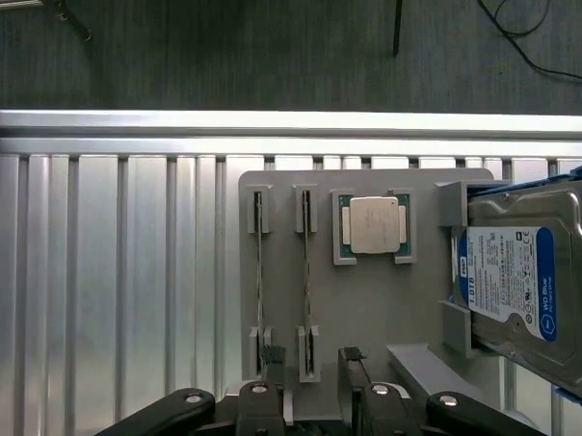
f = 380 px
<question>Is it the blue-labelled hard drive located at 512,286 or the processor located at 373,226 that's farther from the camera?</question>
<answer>the processor</answer>
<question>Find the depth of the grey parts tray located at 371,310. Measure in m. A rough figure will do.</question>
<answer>~0.30 m</answer>
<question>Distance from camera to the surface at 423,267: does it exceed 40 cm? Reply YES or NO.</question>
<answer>NO</answer>
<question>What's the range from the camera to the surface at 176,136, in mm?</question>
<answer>~315 mm</answer>
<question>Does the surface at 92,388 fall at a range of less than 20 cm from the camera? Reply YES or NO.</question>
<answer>NO</answer>
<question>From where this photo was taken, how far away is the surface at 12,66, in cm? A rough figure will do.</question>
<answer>~113 cm</answer>
